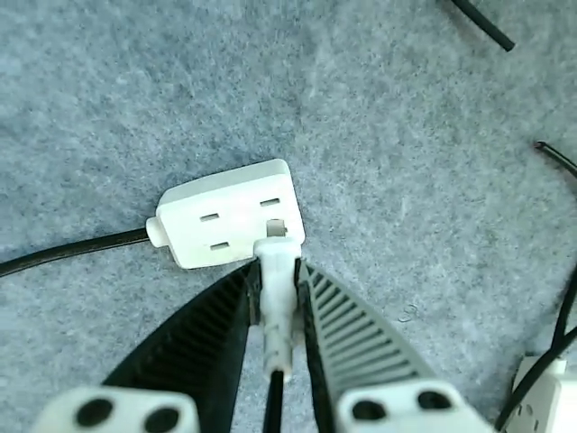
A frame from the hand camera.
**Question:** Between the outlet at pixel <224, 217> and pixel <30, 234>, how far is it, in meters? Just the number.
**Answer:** 0.075

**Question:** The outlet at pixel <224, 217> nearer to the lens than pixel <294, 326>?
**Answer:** no

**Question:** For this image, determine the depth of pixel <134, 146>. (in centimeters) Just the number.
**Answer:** 14.8

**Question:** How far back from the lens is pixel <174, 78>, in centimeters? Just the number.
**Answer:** 14.0

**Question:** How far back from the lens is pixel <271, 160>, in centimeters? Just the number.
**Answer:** 15.6

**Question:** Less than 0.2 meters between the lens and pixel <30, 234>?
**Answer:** yes

